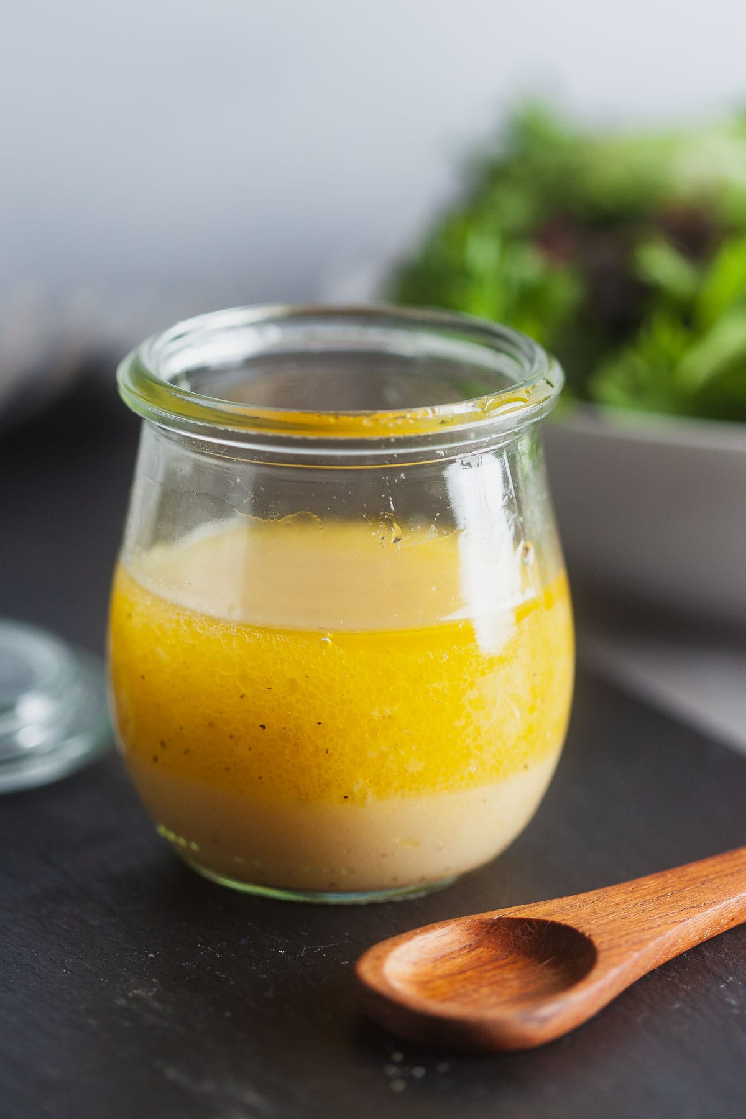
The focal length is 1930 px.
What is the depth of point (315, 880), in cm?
30.1
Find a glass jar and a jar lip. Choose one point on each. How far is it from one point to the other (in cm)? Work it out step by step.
Glass jar: at (338, 598), depth ≈ 28.9 cm
Jar lip: at (339, 424), depth ≈ 28.0 cm
Offset across the image ≈ 2.5 cm
Depth offset = 28.9 - 28.0 = 0.9 cm
Total distance = sqrt(offset across the image^2 + depth offset^2) = sqrt(2.5^2 + 0.9^2) = 2.7 cm
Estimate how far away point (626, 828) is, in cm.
33.7
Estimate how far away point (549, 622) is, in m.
0.306
